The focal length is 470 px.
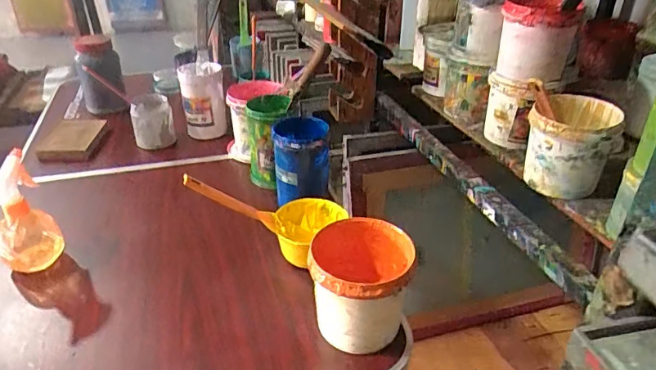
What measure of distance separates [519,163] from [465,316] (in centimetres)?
70.4

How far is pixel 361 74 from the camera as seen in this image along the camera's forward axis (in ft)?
3.517

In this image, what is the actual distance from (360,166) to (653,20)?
0.707 metres

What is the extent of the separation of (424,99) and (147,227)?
0.650 m

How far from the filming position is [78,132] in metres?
1.023

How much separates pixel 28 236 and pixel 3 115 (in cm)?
178.6

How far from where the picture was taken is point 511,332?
1.303 m

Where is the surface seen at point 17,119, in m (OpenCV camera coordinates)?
(-1.400, -0.293, 2.126)

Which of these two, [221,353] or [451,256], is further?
[451,256]

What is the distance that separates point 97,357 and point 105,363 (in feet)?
0.045

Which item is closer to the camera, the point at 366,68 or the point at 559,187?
the point at 559,187

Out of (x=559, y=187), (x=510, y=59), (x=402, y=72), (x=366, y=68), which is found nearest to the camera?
(x=559, y=187)

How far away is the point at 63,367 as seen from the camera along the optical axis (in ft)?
1.846

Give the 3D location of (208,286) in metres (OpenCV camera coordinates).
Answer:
(-0.173, 0.147, 0.686)

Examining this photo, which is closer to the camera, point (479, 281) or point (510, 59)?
point (510, 59)

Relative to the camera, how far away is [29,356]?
574 mm

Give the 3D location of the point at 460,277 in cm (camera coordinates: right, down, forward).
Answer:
(36.6, 25.5, 130.6)

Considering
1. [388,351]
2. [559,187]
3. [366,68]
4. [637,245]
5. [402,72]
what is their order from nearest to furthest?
[637,245] → [388,351] → [559,187] → [366,68] → [402,72]

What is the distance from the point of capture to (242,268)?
0.701 metres

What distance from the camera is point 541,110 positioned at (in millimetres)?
691

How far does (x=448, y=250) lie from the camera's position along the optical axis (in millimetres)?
1265

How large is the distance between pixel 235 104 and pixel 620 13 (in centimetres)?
101.6

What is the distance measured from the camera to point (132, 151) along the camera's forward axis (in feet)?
3.641
